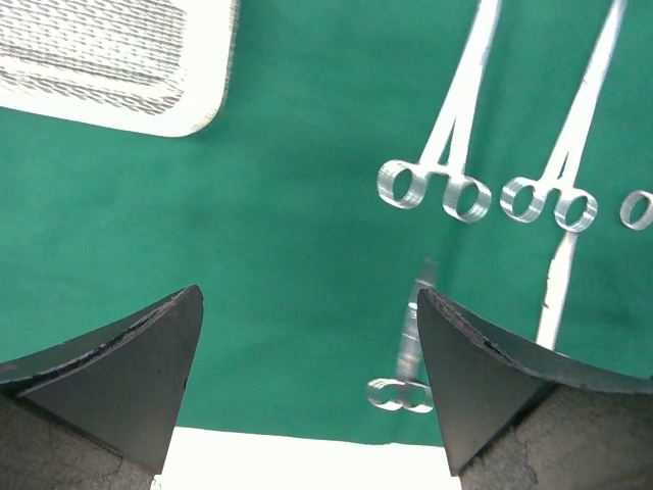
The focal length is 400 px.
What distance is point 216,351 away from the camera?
0.311 m

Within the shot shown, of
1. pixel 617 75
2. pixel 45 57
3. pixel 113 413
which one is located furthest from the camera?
pixel 617 75

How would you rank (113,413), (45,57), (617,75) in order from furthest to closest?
(617,75)
(45,57)
(113,413)

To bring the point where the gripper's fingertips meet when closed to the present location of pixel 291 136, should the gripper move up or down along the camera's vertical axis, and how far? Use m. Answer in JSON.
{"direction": "up", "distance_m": 0.093}

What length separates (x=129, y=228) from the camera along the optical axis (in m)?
0.277

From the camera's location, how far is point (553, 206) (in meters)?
0.299

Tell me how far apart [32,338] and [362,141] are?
0.281 m

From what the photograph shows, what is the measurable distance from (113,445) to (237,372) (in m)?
0.238

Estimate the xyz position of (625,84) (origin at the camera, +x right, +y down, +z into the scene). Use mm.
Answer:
(211, -115, 277)

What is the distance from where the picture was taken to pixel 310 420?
0.337 meters

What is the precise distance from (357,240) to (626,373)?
27.5 centimetres

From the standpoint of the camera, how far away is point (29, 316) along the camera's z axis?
11.39 inches

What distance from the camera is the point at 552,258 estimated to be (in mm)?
311

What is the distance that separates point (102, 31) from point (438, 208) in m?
0.245

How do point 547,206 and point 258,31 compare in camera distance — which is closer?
point 258,31

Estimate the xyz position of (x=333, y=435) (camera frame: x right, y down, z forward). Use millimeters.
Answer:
(7, 160, 343)

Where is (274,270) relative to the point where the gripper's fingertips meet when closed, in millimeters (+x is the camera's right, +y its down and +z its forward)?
(-31, -2, 146)

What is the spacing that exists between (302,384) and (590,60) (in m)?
0.315

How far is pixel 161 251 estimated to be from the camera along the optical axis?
0.284 m

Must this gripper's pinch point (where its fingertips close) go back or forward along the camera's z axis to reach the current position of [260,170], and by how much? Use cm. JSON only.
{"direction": "forward", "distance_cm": 12.4}

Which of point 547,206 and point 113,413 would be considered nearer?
point 113,413

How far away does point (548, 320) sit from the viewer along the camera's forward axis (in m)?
0.327

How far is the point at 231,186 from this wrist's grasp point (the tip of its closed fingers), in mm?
151

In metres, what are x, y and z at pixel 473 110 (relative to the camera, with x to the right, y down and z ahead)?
(0.102, -0.095, 0.273)

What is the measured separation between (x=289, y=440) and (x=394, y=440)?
0.092m

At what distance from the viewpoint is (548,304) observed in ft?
1.060

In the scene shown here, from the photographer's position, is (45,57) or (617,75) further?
(617,75)
